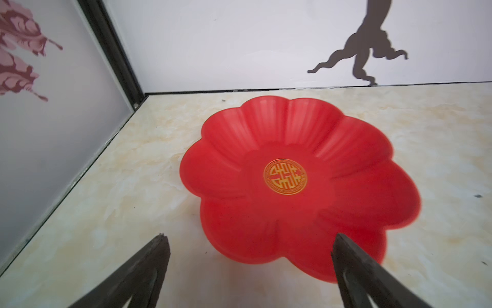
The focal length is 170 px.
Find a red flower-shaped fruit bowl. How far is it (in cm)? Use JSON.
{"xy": [293, 173], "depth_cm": 24.7}
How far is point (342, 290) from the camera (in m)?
0.086
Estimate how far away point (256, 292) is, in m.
0.153
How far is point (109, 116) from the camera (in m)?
0.368
